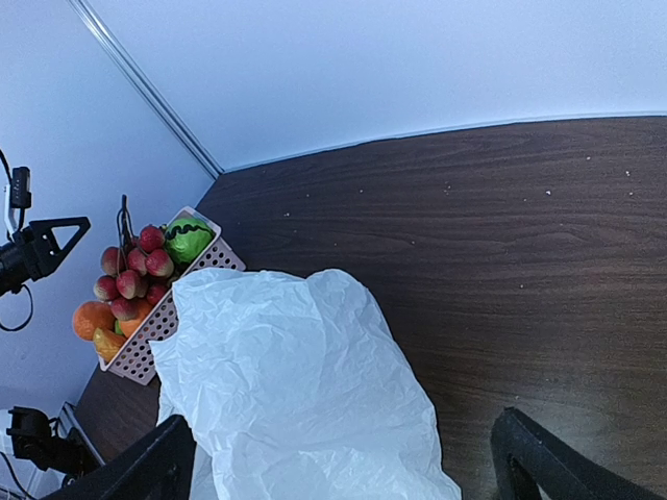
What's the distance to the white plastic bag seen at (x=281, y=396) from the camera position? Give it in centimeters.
Estimated at 19.7 centimeters.
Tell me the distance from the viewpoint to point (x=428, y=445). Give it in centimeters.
I'd say 22.7 centimeters.
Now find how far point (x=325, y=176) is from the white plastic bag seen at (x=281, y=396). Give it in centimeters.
Close to 47.9 centimeters.
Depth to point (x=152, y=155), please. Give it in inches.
It's about 31.4 inches away.
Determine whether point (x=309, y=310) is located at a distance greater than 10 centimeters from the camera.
Yes.
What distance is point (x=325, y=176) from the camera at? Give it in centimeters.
Approximately 62.4 centimeters.
